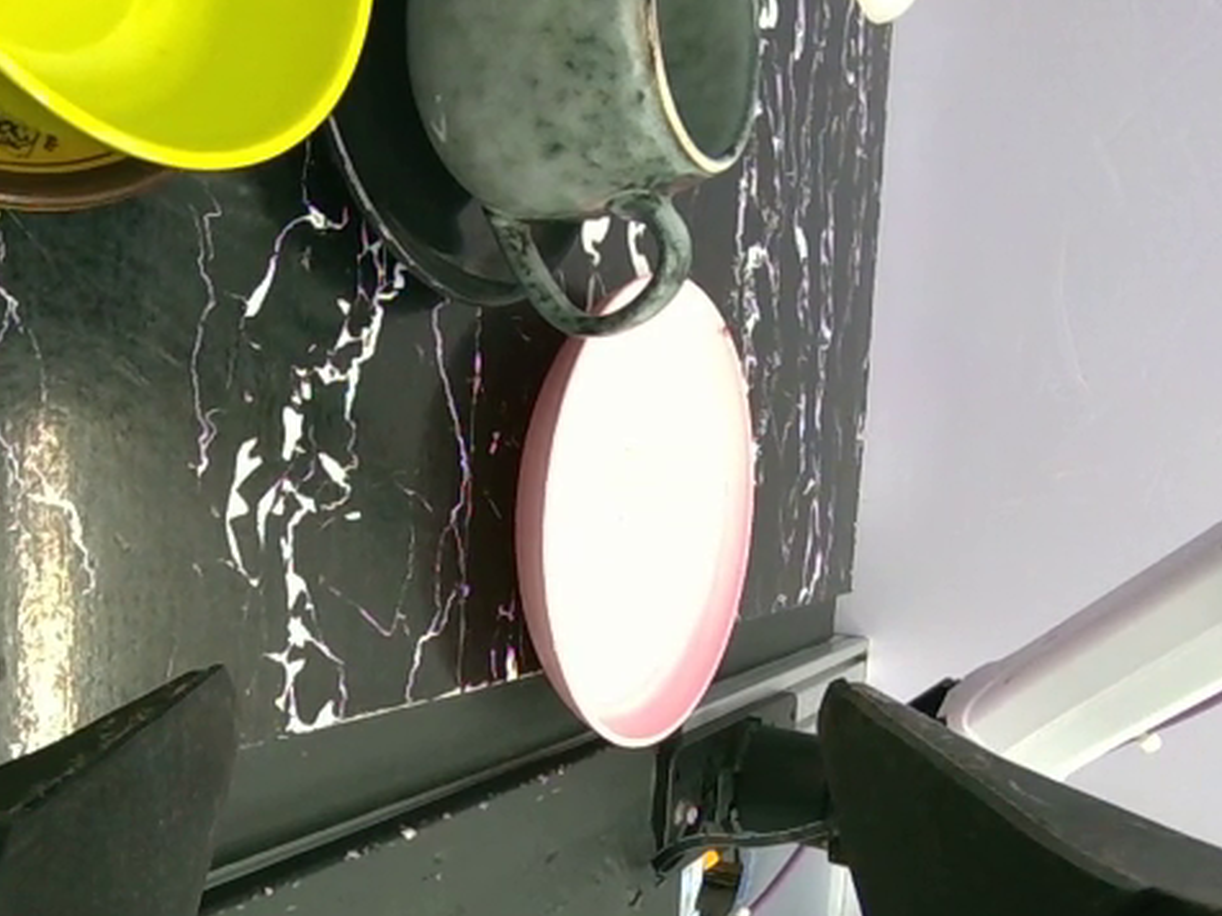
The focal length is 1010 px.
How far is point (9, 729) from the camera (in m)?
0.218
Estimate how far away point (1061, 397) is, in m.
0.757
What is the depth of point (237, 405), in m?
0.264
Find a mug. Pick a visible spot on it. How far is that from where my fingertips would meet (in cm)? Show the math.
Where the fingertips would meet: at (533, 703), depth ≈ 14.9 cm
Mug: at (544, 75), depth ≈ 25.8 cm
Ahead = object depth − fingertip depth = 25.8 − 14.9 = 10.9 cm
Right of the fingertips ≈ 0.1 cm
Down from the fingertips ≈ -14.8 cm
Straight-line distance = √(ahead² + right² + down²) = √(10.9² + 0.1² + (-14.8)²) = 18.4 cm
